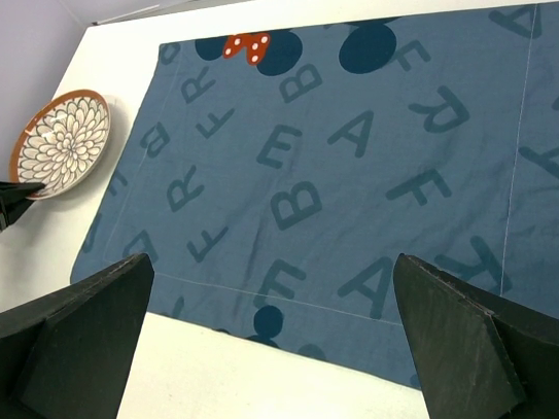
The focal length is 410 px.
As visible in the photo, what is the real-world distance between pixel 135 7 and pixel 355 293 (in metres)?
0.714

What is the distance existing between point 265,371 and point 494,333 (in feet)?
1.163

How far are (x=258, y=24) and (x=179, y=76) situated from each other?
14.7 centimetres

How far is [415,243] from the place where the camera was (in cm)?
39.0

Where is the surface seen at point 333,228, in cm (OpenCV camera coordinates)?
(5.6, 1.9, 43.1)

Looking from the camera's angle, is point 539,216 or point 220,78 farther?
point 220,78

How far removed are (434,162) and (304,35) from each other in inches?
10.61

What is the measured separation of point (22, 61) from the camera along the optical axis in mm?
760

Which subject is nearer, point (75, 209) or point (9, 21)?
point (75, 209)

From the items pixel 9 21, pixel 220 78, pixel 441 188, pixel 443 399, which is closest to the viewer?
pixel 443 399

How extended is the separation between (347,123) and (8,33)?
678 millimetres

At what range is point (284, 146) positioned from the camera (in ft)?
1.630

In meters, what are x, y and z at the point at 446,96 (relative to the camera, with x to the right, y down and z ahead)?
(0.179, -0.122, 0.435)

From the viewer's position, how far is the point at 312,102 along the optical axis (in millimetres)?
506

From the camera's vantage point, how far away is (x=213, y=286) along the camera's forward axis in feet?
1.515

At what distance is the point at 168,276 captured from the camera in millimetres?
495

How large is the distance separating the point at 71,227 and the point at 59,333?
58.8 centimetres

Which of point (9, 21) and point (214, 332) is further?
point (9, 21)

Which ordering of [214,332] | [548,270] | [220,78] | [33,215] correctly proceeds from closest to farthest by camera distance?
[548,270]
[214,332]
[220,78]
[33,215]

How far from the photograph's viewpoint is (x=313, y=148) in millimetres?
479

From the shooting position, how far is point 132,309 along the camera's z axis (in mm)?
129

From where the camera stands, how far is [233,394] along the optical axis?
0.408 metres

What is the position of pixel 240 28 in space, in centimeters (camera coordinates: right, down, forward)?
(-6.0, -28.0, 61.9)
